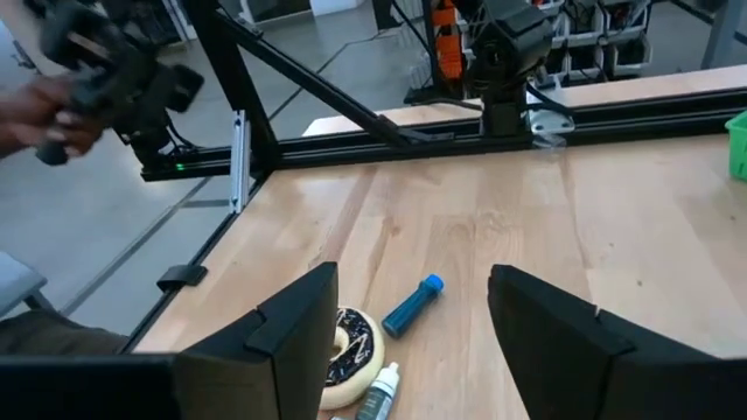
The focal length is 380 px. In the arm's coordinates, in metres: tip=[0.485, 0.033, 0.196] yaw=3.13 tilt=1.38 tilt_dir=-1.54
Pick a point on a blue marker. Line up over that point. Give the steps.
Blue marker: at (416, 305)
Spot straight below the gripper: below the image
Offset right in the image ≈ -0.013 m
Offset up in the image ≈ 0.144 m
Image right, in the arm's axes = (cos(yaw), sin(yaw)) = (cos(3.13), sin(3.13)) = (-1.000, 0.012)
Image up, in the arm's axes = (-sin(yaw), cos(yaw)) = (-0.012, -1.000)
Move = offset right × image right + offset up × image up = -0.013 × (-1.000, 0.012) + 0.144 × (-0.012, -1.000) = (0.011, -0.144) m
Goal = tip + move = (0.485, 0.033) + (0.011, -0.144) = (0.496, -0.111) m
Length of the move = √(0.011² + (-0.144)²) = 0.144 m
Already lined up (within 0.02 m)? 0.144 ≥ 0.02, so no
